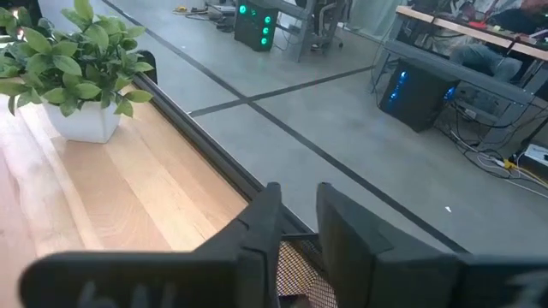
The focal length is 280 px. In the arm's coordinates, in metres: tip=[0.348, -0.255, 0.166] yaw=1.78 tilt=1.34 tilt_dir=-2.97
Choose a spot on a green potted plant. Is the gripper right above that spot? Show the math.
Green potted plant: at (74, 68)
Where the gripper would land: below the image
Gap right in the image ~ -0.200 m
Gap up in the image ~ 0.185 m
Image right, in the arm's axes = (cos(yaw), sin(yaw)) = (cos(1.78), sin(1.78)) = (-0.208, 0.978)
Image up, in the arm's axes = (-sin(yaw), cos(yaw)) = (-0.978, -0.208)
Move = gap right * image right + gap up * image up = -0.200 * (-0.208, 0.978) + 0.185 * (-0.978, -0.208) = (-0.139, -0.234) m
Goal = tip + move = (0.348, -0.255) + (-0.139, -0.234) = (0.209, -0.489) m
Length of the move = sqrt((-0.139)**2 + (-0.234)**2) = 0.272 m
Lined up (within 0.02 m)? 0.272 >= 0.02, so no
